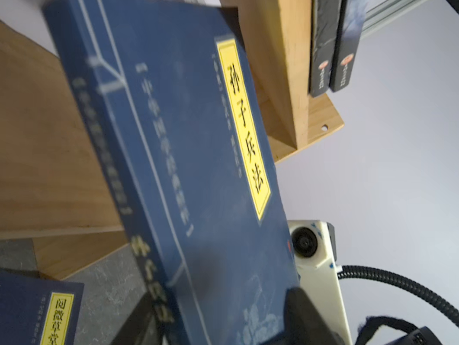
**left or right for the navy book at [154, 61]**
Left.

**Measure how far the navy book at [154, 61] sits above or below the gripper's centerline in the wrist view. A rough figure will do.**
7 cm up.

